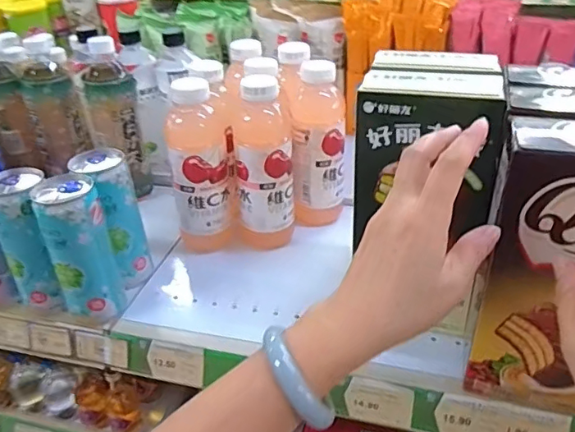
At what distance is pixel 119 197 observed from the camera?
1.739 ft

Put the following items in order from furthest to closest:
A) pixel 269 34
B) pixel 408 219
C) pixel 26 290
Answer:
pixel 269 34 > pixel 26 290 > pixel 408 219

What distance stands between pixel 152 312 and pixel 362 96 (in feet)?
1.055

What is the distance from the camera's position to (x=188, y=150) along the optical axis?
57.9 cm

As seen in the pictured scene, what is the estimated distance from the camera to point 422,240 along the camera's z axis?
300 millimetres

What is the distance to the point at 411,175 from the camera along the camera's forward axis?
32.6 centimetres

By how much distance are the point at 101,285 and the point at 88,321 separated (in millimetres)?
43

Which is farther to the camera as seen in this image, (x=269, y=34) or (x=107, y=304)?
(x=269, y=34)

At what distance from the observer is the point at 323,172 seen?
2.084ft

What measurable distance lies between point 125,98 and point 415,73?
0.407 metres

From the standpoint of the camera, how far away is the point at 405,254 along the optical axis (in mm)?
299

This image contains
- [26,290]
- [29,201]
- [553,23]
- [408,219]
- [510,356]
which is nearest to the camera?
[408,219]

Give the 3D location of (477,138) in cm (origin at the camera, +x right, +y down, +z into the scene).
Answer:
(11.6, -4.7, 31.8)

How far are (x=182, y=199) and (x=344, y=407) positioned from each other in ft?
0.957

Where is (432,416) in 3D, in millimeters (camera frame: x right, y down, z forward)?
(126, 174, 450)

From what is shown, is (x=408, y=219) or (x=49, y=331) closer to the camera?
(x=408, y=219)

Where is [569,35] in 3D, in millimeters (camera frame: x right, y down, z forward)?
(382, -244, 701)

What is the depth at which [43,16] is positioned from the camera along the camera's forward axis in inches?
37.08

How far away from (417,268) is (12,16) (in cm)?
89.0

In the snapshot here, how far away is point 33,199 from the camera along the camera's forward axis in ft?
1.566

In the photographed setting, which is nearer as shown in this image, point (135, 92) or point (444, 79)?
point (444, 79)

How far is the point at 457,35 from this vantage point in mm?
763

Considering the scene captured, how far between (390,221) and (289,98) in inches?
14.15
